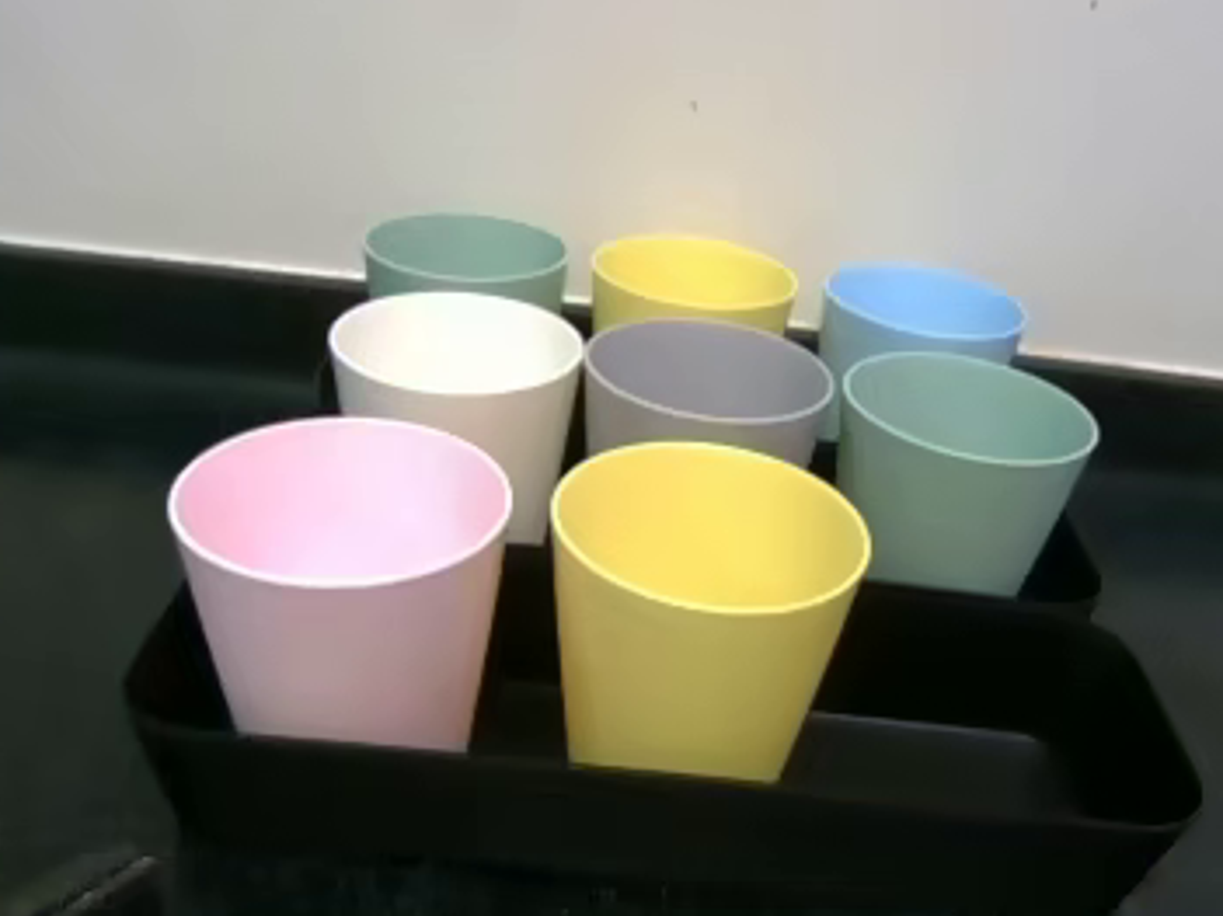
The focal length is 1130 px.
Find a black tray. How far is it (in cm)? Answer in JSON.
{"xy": [977, 750], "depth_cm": 34.6}
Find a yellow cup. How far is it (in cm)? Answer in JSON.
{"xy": [716, 548], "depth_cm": 30.4}
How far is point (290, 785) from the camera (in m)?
0.27
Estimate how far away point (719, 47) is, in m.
0.45
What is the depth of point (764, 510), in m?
0.30
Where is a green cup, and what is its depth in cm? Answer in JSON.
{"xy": [945, 531], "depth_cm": 34.3}
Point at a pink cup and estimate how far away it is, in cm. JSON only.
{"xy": [336, 513], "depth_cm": 29.3}
